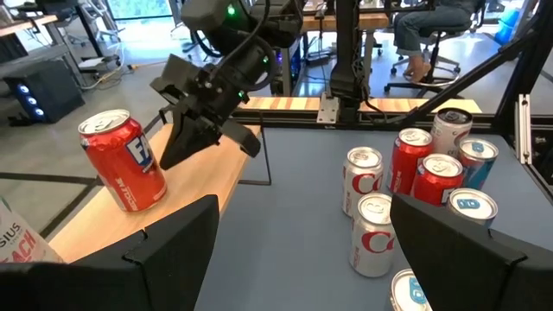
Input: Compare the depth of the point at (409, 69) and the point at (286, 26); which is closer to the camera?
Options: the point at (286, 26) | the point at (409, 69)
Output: the point at (286, 26)
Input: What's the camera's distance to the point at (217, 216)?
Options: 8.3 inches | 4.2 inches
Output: 4.2 inches
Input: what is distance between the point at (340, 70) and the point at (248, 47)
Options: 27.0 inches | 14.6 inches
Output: 14.6 inches
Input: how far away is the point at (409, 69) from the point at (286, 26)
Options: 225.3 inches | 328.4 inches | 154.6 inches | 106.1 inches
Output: 106.1 inches
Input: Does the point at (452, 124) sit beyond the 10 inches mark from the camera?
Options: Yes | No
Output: Yes
